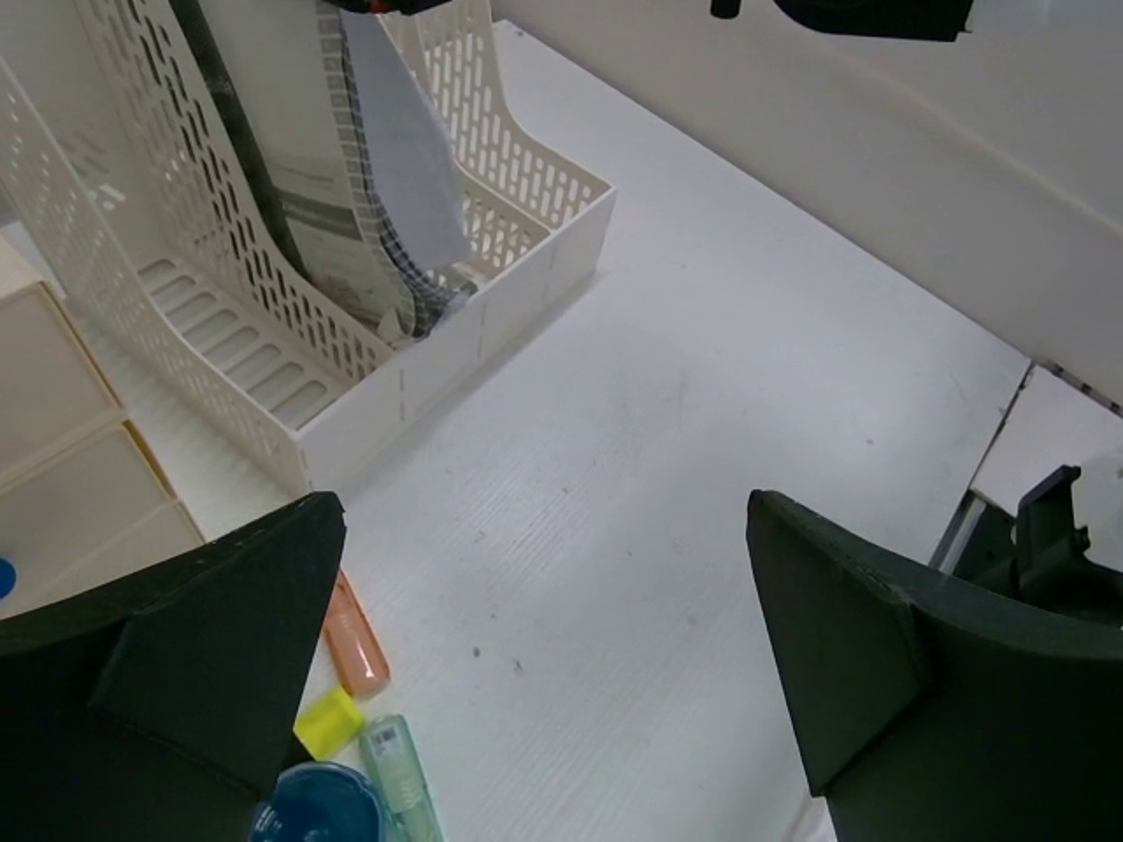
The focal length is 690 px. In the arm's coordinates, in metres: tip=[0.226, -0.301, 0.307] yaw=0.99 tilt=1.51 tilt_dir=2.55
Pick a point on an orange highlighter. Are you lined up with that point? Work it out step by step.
Orange highlighter: at (353, 644)
Where the gripper would land if lowered straight down: (464, 756)
Gap right in the image ≈ -0.069 m
Gap up in the image ≈ 0.054 m
Image right, in the arm's axes = (cos(yaw), sin(yaw)) = (cos(0.99), sin(0.99)) = (0.549, 0.836)
Image up, in the arm's axes = (-sin(yaw), cos(yaw)) = (-0.836, 0.549)
Move = gap right × image right + gap up × image up = -0.069 × (0.549, 0.836) + 0.054 × (-0.836, 0.549) = (-0.083, -0.028) m
Target = tip + move = (0.226, -0.301) + (-0.083, -0.028) = (0.143, -0.329) m
Length of the move = √((-0.083)² + (-0.028)²) = 0.088 m
Lined up (within 0.02 m)? 0.088 ≥ 0.02, so no
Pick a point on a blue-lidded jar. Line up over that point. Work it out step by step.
Blue-lidded jar: at (325, 802)
Where the gripper would land if lowered straight down: (464, 756)
Gap right in the image ≈ -0.062 m
Gap up in the image ≈ -0.033 m
Image right, in the arm's axes = (cos(yaw), sin(yaw)) = (cos(0.99), sin(0.99)) = (0.549, 0.836)
Image up, in the arm's axes = (-sin(yaw), cos(yaw)) = (-0.836, 0.549)
Move = gap right × image right + gap up × image up = -0.062 × (0.549, 0.836) + (-0.033) × (-0.836, 0.549) = (-0.006, -0.070) m
Target = tip + move = (0.226, -0.301) + (-0.006, -0.070) = (0.220, -0.371) m
Length of the move = √((-0.006)² + (-0.070)²) = 0.070 m
Lined up already (within 0.02 m)? 0.070 ≥ 0.02, so no
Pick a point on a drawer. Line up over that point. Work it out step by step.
Drawer: at (57, 395)
Where the gripper would land if lowered straight down: (464, 756)
Gap right in the image ≈ -0.169 m
Gap up in the image ≈ 0.084 m
Image right, in the arm's axes = (cos(yaw), sin(yaw)) = (cos(0.99), sin(0.99)) = (0.549, 0.836)
Image up, in the arm's axes = (-sin(yaw), cos(yaw)) = (-0.836, 0.549)
Move = gap right × image right + gap up × image up = -0.169 × (0.549, 0.836) + 0.084 × (-0.836, 0.549) = (-0.163, -0.095) m
Target = tip + move = (0.226, -0.301) + (-0.163, -0.095) = (0.063, -0.396) m
Length of the move = √((-0.163)² + (-0.095)²) = 0.189 m
Lined up already (within 0.02 m)? 0.189 ≥ 0.02, so no
